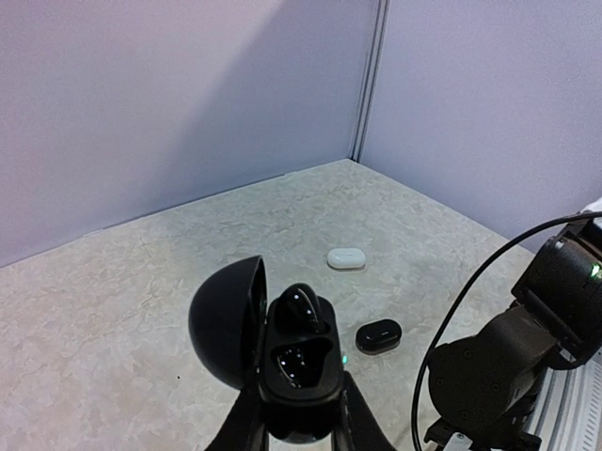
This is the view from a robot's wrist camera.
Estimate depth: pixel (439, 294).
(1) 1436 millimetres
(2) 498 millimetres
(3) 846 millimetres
2
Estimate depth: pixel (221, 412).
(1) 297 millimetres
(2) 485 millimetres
1
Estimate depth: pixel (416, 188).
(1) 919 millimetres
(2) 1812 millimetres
1
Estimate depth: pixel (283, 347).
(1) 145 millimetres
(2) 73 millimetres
2
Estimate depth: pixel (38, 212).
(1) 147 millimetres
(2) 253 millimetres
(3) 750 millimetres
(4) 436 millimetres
4
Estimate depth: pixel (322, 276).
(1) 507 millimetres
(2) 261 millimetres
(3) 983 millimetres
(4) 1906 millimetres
1
